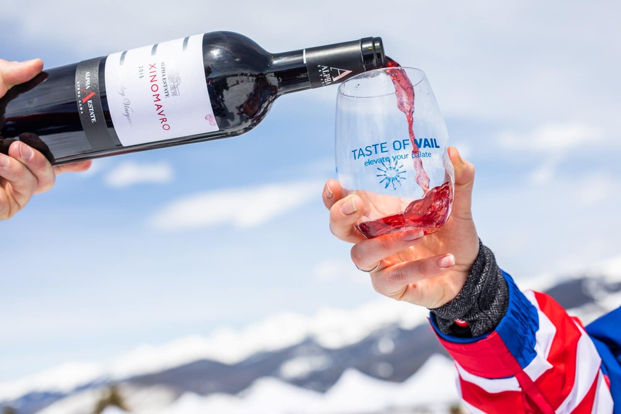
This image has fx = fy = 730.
> Planning a pinch grasp on the bottle neck: how wide is it (centimeters)?
3.0 centimetres.
> Planning a pinch grasp on the white bottle label at <160, 92>: how wide is it (centimeters)?
8.0 centimetres.
> Planning a pinch grasp on the stemless wine glass: how wide is it (centimeters)?
7.4 centimetres.
> Need to know how long the stemless wine glass is before moving on. (Unit: centimeters)
10.7 centimetres.
> I'm curious how long the bottle neck is. (Unit: centimeters)
8.6 centimetres.
